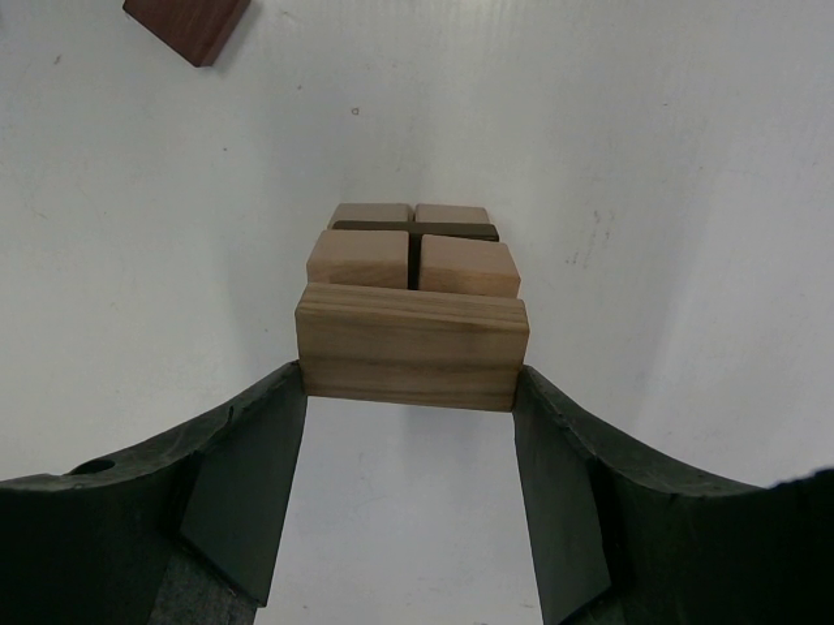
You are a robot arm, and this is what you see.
**Question:** Report fingertip-to-dark brown cube at (196, 26) range. I need it in meters. Return JSON.
**Answer:** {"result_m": 0.139}

**Question:** Relative to my fingertips, how far to the side is the light tan wood block at (421, 348)? I need it in meters. Return JSON. Count right as positive.
**Answer:** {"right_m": 0.004}

**Question:** How far is the light tan wood block at (421, 348) from where the picture was taken? I need it in meters. Return JSON.
**Answer:** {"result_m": 0.138}

